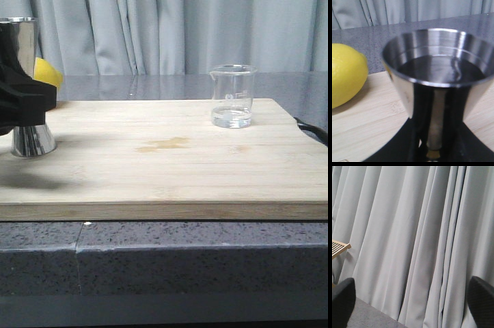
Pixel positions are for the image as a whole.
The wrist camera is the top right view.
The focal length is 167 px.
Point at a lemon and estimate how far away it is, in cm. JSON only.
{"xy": [343, 75], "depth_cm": 17.5}
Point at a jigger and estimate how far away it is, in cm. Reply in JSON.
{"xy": [441, 77], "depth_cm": 9.3}
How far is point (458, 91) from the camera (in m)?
0.05
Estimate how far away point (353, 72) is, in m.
0.18
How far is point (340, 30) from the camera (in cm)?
48.6
